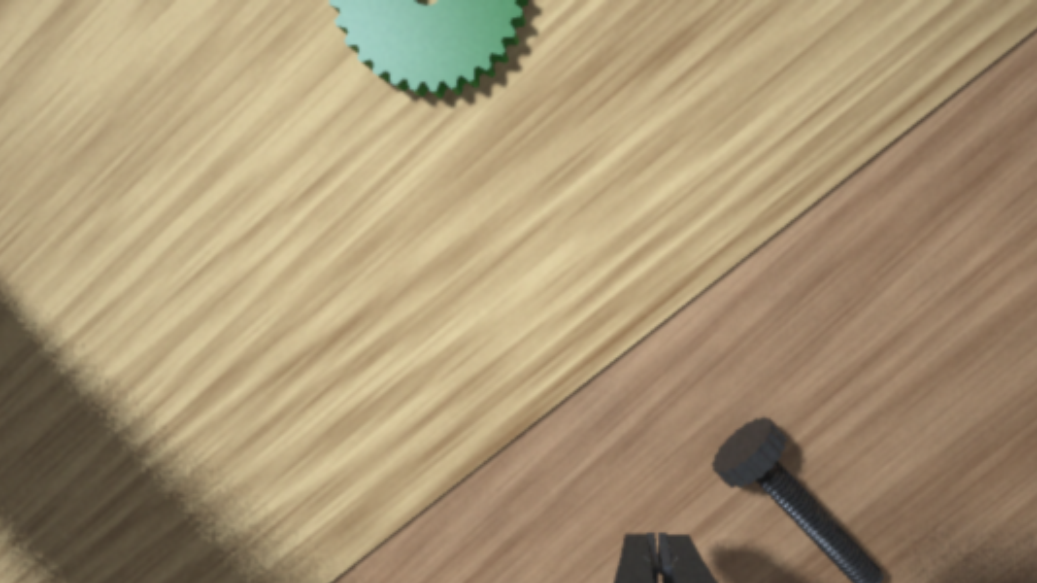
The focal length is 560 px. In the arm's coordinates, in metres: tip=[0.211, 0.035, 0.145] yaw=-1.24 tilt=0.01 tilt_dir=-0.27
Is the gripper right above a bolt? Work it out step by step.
Bolt: at (756, 459)
Where the gripper would land: (646, 474)
Offset right in the picture: about 0.031 m
Offset up in the picture: about 0.014 m
Picture right, in the arm's axes = (cos(yaw), sin(yaw)) = (cos(-1.24), sin(-1.24)) = (0.325, -0.946)
Picture up, in the arm's axes = (-sin(yaw), cos(yaw)) = (0.946, 0.325)
Move = offset right * picture right + offset up * picture up = 0.031 * (0.325, -0.946) + 0.014 * (0.946, 0.325) = (0.023, -0.025) m
Target = tip + move = (0.211, 0.035) + (0.023, -0.025) = (0.234, 0.010) m
Length of the move = sqrt(0.023^2 + (-0.025)^2) = 0.034 m
Lined up (within 0.02 m)? 0.034 >= 0.02, so no
